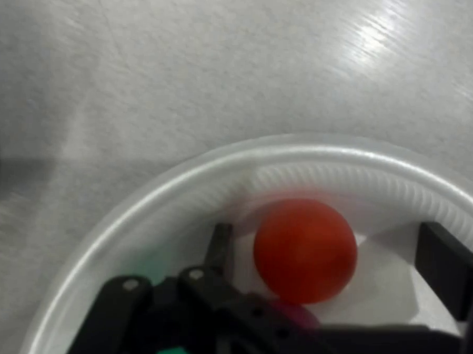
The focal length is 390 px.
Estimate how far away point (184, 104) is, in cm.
15.8
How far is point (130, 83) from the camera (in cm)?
15.4
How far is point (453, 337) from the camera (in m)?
0.094
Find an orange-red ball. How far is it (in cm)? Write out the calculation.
Location: (305, 251)
Endpoints: (259, 222), (344, 287)
Span in pixels = √((344 − 259)² + (287 − 222)²) = 107 px
Actual span ≈ 4.3 cm
Distance from the camera = focal length × actual span / span in pixels = 390 × 4.3 / 107 = 15.7 cm
